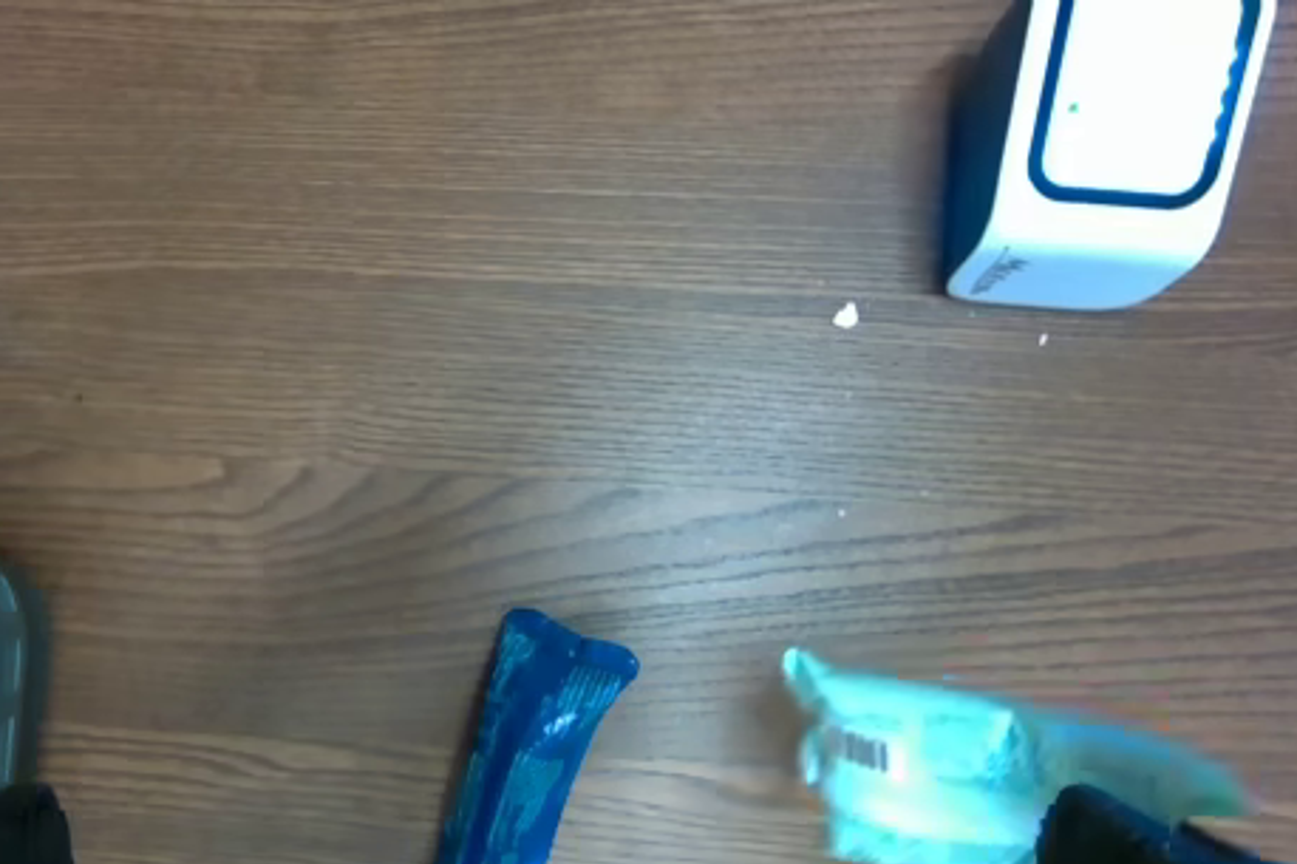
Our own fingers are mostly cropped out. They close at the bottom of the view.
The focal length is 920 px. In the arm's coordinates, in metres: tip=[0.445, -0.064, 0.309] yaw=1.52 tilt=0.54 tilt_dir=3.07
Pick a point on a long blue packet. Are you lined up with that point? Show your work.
Long blue packet: pixel (564, 675)
Where the gripper would land: (527, 655)
Gap right in the image ≈ 0.015 m
Gap up in the image ≈ -0.006 m
Image right, in the arm's axes = (cos(yaw), sin(yaw)) = (cos(1.52), sin(1.52)) = (0.051, 0.999)
Image up, in the arm's axes = (-sin(yaw), cos(yaw)) = (-0.999, 0.051)
Move = gap right · image right + gap up · image up = 0.015 · (0.051, 0.999) + (-0.006) · (-0.999, 0.051) = (0.007, 0.015) m
New position = tip + move = (0.445, -0.064) + (0.007, 0.015) = (0.452, -0.049) m
Distance to move = √(0.007² + 0.015²) = 0.017 m
Lined up (within 0.02 m)? 0.017 < 0.02, so yes
